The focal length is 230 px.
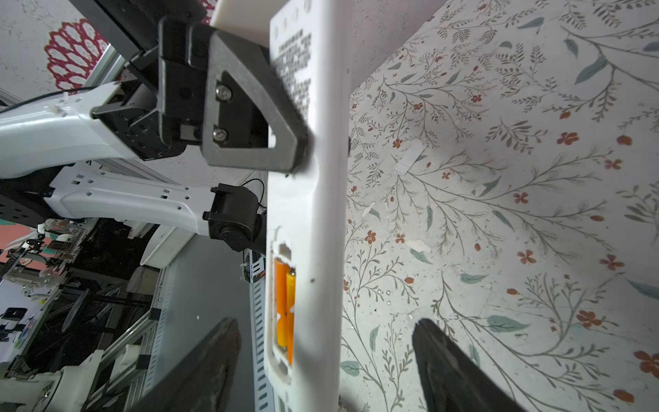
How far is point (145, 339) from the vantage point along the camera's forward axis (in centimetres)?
63.8

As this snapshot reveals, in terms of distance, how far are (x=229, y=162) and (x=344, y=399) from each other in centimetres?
29.1

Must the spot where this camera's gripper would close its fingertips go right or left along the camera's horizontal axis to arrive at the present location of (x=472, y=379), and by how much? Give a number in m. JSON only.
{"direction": "right", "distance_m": 0.041}

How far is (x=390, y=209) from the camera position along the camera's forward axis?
0.350m

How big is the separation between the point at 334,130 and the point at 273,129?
0.027 m

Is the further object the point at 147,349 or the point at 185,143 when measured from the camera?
the point at 147,349

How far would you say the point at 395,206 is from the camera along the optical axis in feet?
1.140

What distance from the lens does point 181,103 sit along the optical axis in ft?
0.418

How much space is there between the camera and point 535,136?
0.275 meters

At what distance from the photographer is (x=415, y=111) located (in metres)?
0.408

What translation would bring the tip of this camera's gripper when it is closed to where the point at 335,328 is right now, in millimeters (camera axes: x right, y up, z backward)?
(5, -3, -8)

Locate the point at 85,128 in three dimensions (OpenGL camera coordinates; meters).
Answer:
(-0.232, 0.064, -0.221)

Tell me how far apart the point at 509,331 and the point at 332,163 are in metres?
0.243

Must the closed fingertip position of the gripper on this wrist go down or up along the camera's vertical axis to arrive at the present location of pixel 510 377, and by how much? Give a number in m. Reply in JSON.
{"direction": "down", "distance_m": 0.095}

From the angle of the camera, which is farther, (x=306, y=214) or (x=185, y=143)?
(x=185, y=143)

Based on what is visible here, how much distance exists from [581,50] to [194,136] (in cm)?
44.6

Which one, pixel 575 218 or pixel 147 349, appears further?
pixel 147 349

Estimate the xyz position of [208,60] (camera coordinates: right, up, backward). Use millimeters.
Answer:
(-61, 67, -119)

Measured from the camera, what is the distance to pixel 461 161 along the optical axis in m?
0.316

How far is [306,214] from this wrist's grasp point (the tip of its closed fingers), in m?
0.045

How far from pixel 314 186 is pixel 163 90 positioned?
0.326ft

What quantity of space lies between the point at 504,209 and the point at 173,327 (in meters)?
0.728

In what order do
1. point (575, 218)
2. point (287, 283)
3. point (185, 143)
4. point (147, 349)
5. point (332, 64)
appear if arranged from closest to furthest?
point (332, 64), point (287, 283), point (185, 143), point (575, 218), point (147, 349)

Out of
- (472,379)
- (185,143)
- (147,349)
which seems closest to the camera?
(472,379)

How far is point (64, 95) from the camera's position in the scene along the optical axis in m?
0.241

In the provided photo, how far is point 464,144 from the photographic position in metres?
0.325

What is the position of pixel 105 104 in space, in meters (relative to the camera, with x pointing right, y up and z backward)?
(-0.209, 0.084, -0.217)
